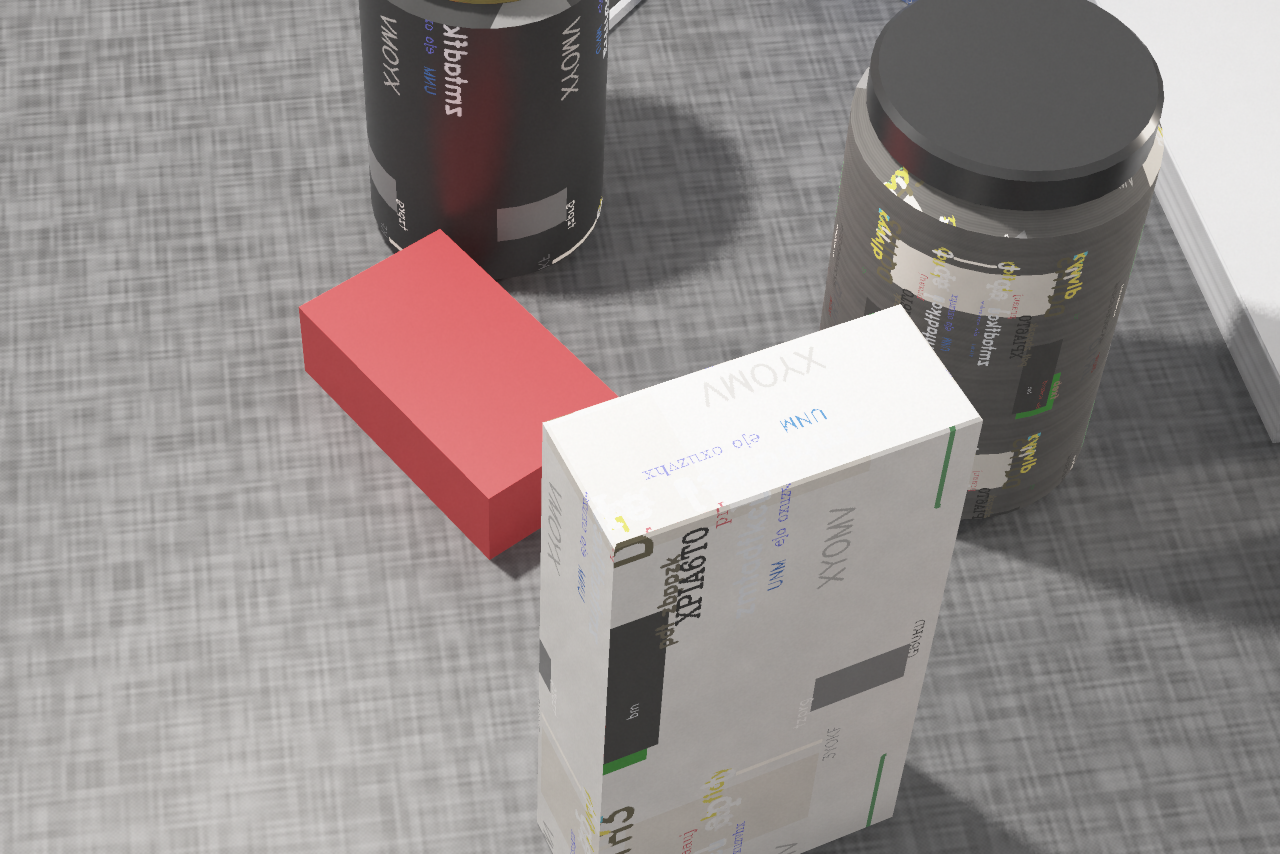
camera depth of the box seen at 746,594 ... 58 cm
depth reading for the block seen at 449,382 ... 76 cm
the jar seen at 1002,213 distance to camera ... 67 cm
